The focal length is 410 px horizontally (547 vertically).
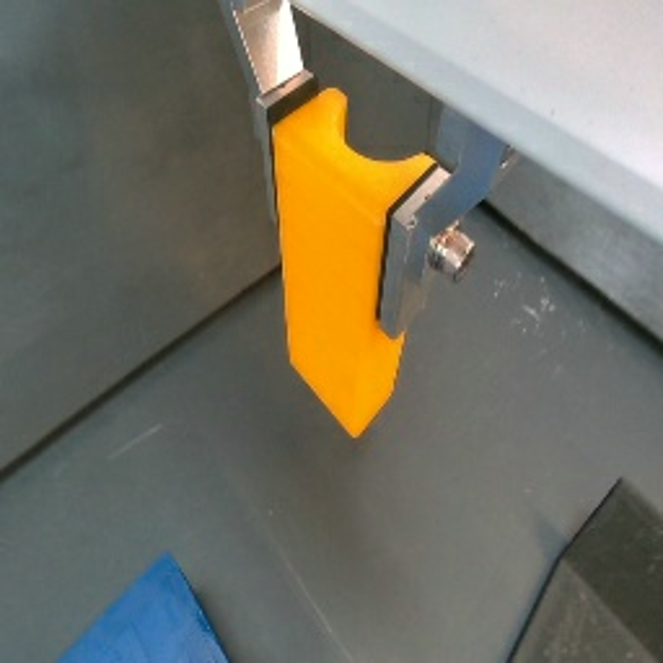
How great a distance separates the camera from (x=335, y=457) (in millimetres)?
222

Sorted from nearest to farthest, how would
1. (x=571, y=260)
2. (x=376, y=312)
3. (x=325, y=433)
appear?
1. (x=376, y=312)
2. (x=325, y=433)
3. (x=571, y=260)

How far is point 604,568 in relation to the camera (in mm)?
189

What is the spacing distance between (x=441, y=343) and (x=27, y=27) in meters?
0.260

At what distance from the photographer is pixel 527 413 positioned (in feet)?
0.800

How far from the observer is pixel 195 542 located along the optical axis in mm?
196

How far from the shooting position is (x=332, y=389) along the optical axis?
183 mm

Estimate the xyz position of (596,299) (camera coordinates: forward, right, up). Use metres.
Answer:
(0.288, 0.196, 0.017)

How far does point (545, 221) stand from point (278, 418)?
0.226 metres

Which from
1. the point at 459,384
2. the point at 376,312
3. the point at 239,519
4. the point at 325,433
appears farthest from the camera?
the point at 459,384

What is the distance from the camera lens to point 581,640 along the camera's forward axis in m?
0.182

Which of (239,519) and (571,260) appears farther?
(571,260)

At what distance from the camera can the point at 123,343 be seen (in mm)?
225

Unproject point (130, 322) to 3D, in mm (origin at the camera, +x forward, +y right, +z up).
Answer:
(227, -109, 4)

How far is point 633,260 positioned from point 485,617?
0.691 feet

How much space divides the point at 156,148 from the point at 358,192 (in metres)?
0.162

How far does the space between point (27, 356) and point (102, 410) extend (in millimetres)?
42

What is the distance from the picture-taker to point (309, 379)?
0.196 meters

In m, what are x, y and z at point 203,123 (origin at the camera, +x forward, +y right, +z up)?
(0.243, -0.073, 0.094)

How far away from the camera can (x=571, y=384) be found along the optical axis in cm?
25.5

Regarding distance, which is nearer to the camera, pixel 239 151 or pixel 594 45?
pixel 594 45

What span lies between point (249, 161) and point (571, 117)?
0.222m

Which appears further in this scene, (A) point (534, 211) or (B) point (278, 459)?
(A) point (534, 211)
